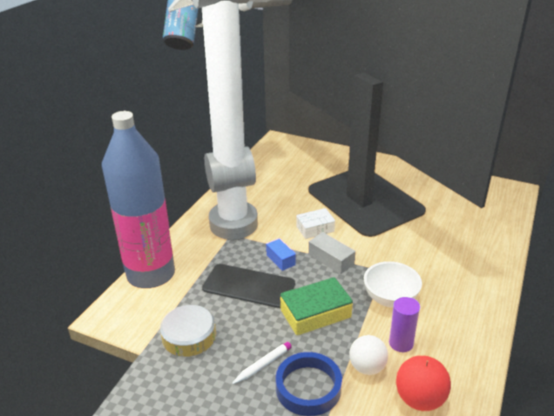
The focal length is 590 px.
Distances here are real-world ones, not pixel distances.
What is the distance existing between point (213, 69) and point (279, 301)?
15.70 inches

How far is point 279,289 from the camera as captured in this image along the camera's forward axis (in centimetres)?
101.4

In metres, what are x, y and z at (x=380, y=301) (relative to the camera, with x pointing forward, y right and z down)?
(0.958, 0.170, 0.153)

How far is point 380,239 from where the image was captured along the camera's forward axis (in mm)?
1138

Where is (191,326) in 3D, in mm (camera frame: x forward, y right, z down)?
(908, -132, 183)

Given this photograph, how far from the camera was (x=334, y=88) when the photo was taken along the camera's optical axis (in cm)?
121.0

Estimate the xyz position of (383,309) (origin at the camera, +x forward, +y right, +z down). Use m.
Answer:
(0.981, 0.180, 0.170)

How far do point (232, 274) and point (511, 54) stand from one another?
57.8 cm

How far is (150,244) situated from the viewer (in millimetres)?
983

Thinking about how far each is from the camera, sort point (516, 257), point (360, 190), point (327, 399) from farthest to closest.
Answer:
point (360, 190) → point (516, 257) → point (327, 399)

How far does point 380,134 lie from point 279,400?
54.6 cm

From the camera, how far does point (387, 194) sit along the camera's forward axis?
49.17 inches

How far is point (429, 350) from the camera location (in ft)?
2.970

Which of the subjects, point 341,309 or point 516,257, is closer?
point 341,309

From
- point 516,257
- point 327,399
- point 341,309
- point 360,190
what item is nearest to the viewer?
point 327,399

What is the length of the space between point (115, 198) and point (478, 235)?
0.688 m

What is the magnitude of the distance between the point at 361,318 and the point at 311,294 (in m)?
0.094

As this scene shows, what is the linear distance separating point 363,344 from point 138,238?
1.320 feet

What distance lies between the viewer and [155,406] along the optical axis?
83.0 cm

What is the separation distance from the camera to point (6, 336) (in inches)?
87.62

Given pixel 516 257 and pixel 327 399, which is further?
pixel 516 257

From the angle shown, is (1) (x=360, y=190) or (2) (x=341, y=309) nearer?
(2) (x=341, y=309)

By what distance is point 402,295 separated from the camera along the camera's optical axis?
3.285 feet
